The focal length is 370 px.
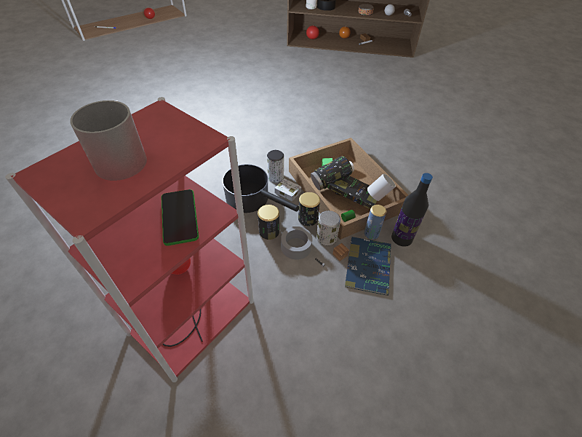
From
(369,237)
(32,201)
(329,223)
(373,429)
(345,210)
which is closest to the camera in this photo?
(32,201)

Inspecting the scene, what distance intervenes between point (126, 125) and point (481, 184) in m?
1.410

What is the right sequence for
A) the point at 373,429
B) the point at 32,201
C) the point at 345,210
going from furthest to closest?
the point at 345,210 → the point at 373,429 → the point at 32,201

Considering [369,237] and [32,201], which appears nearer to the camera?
[32,201]

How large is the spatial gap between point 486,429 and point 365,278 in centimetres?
49.9

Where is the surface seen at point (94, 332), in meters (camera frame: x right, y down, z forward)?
(-0.574, 0.332, 1.071)

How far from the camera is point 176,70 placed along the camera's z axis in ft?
6.771

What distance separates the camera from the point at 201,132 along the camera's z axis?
68.2 cm

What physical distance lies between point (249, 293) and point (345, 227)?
1.330 ft

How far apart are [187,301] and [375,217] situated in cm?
65.7

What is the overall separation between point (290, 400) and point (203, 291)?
368mm

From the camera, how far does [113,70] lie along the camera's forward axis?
2048 millimetres

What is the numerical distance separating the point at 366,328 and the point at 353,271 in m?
0.195

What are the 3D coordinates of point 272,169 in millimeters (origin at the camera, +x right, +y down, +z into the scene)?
(-73, -192, 1437)

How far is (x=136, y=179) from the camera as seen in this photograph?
1.962ft

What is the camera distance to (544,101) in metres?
1.937

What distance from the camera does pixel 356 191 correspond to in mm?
1386

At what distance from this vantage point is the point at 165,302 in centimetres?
90.1

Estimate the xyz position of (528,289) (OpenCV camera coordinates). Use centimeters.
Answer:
(77.4, 23.1, 119.6)

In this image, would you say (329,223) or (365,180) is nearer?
(329,223)

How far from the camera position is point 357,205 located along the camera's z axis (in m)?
1.417

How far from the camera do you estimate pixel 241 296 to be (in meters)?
1.143

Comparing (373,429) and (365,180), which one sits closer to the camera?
(373,429)
